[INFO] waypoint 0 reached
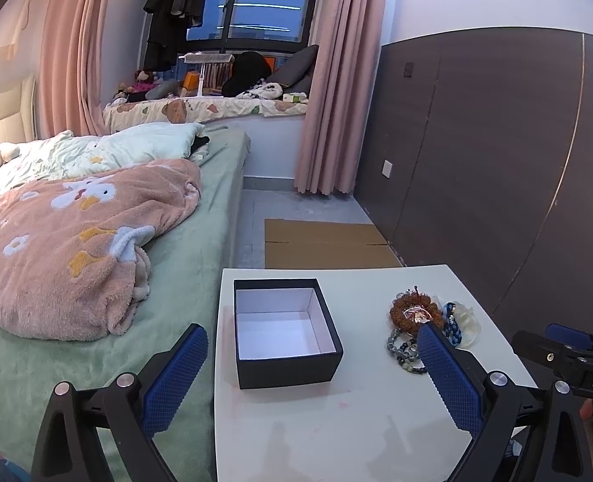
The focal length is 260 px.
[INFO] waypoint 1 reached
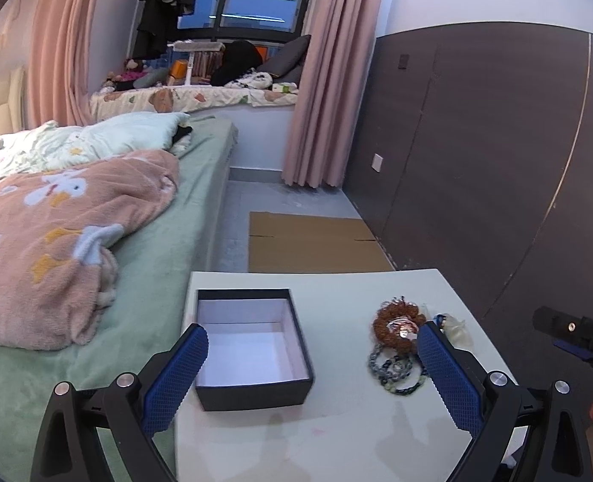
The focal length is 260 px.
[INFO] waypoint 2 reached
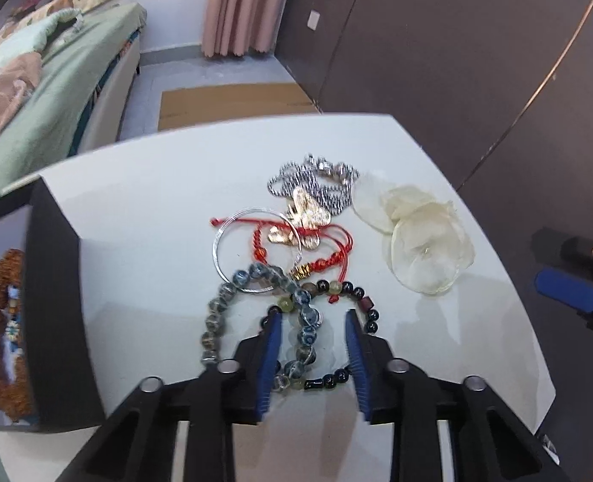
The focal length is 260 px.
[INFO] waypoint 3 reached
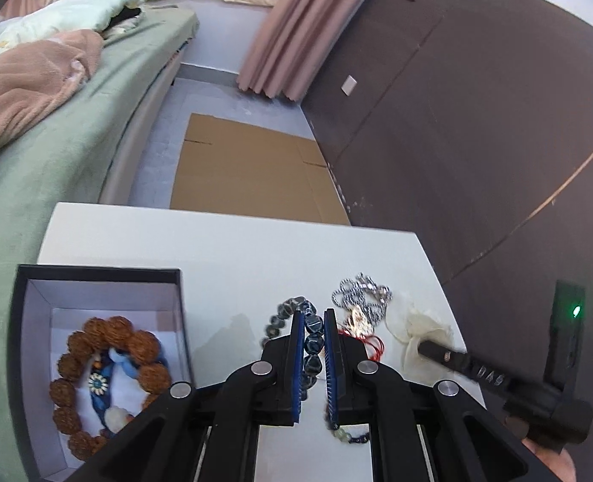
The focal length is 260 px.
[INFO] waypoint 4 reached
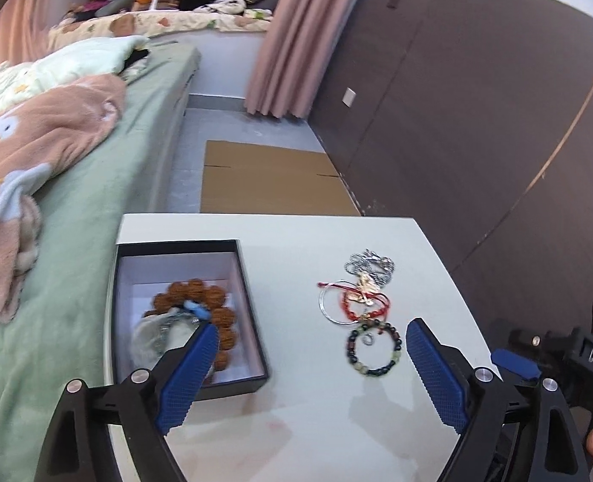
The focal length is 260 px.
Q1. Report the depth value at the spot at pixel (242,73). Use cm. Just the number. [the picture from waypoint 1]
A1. 170.4

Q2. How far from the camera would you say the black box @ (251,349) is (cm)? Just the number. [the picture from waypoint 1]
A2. 28.1

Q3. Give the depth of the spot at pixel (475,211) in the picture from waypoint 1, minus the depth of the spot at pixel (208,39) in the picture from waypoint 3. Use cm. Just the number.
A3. -38.7

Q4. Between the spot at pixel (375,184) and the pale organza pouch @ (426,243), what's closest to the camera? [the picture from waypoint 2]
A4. pale organza pouch @ (426,243)

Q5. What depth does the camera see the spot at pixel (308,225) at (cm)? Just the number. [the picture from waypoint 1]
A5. 145.0

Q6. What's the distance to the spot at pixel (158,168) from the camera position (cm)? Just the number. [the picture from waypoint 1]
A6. 55.6

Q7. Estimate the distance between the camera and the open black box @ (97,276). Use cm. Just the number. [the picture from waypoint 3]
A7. 11.2

